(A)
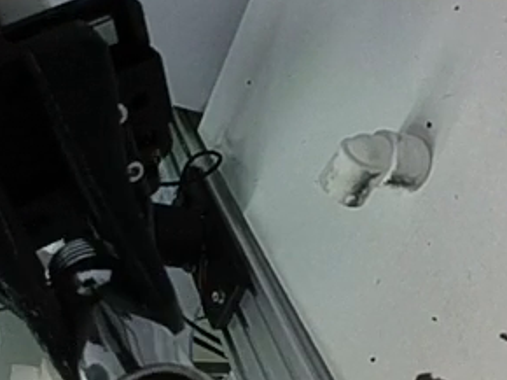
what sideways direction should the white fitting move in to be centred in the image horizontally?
Left
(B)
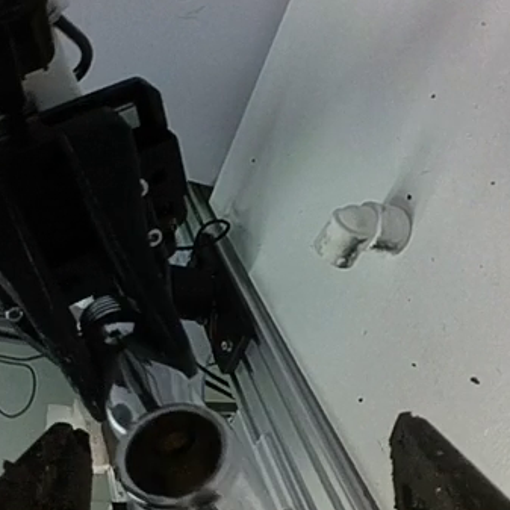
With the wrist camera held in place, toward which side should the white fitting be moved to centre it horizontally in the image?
Left
